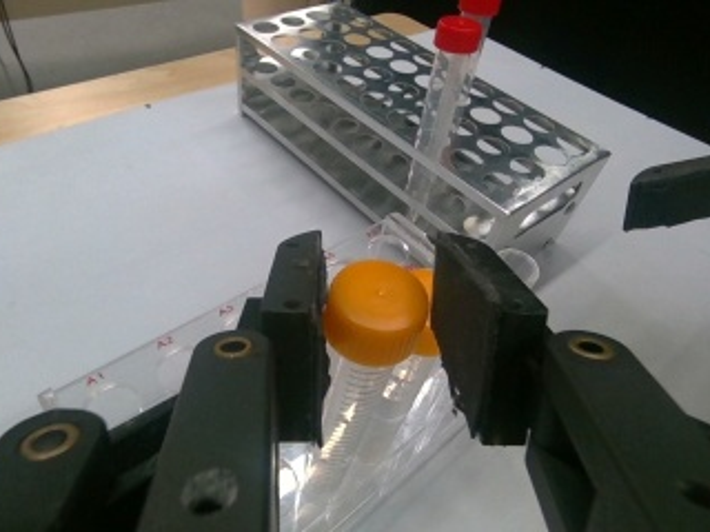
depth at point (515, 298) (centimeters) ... 7.9
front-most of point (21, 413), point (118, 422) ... point (118, 422)
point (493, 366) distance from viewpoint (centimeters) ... 7.7
